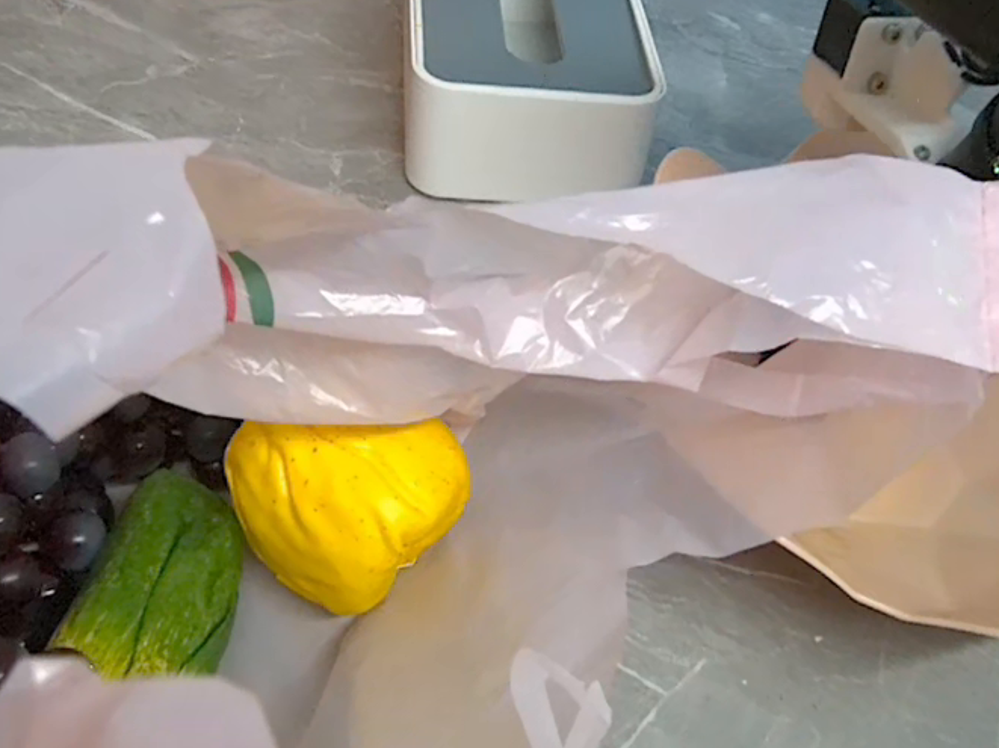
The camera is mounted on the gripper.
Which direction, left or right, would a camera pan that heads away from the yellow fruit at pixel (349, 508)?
right

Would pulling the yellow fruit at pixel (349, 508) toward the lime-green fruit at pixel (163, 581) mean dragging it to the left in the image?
yes

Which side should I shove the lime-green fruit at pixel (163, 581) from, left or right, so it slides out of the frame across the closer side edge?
right

